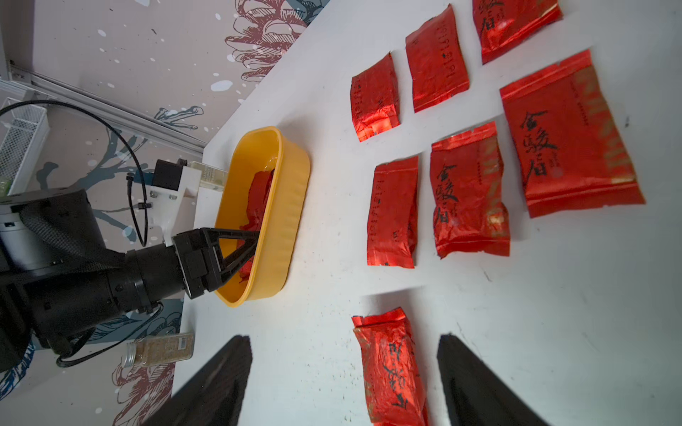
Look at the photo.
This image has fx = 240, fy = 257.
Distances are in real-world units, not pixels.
measured distance the spot at pixel [190, 360] to the spot at pixel [436, 265]	60 cm.
d(the spot at pixel [94, 137], the spot at pixel [344, 222])	77 cm.
the spot at pixel [436, 265] z-depth	22 cm.
more remote of the spot at pixel [344, 222] and the spot at pixel [125, 126]	The spot at pixel [125, 126].
